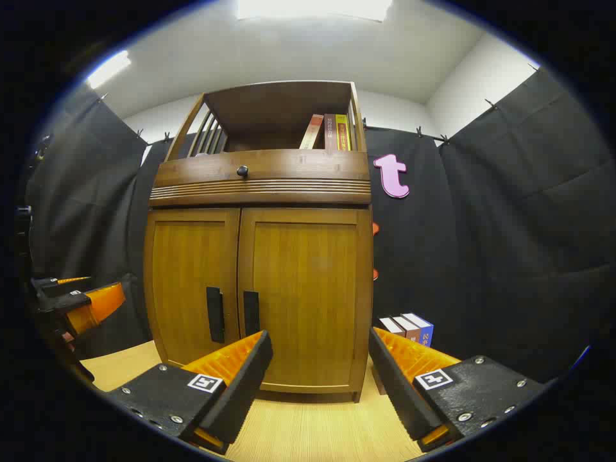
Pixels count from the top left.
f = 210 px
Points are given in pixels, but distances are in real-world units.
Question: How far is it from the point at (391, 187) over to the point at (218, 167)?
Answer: Around 86.0 cm.

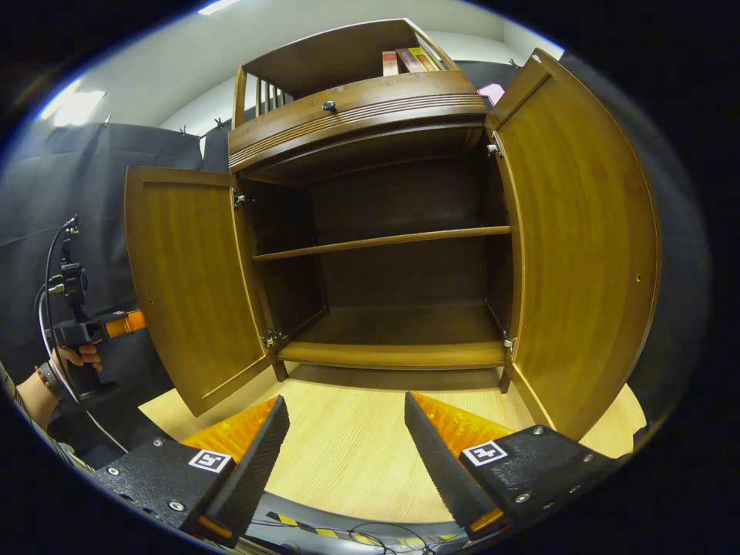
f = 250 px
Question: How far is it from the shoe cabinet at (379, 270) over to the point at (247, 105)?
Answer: Around 129.9 cm.

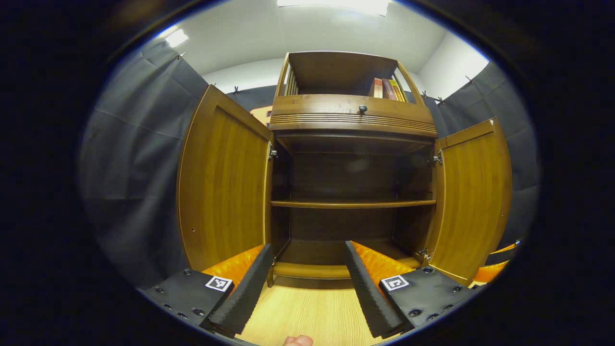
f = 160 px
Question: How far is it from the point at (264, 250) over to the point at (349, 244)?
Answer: Around 8.9 cm.

